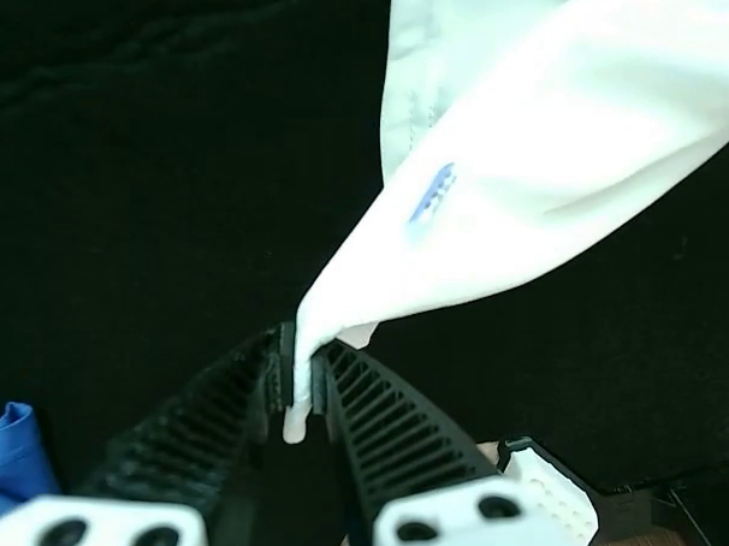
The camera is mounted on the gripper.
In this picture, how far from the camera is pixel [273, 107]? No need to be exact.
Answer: 19 centimetres
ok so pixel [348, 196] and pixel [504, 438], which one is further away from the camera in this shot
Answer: Pixel [504, 438]
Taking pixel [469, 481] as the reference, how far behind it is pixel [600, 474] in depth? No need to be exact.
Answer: 17 centimetres
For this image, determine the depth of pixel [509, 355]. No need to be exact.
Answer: 23 centimetres
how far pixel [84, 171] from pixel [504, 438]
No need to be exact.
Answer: 20 centimetres
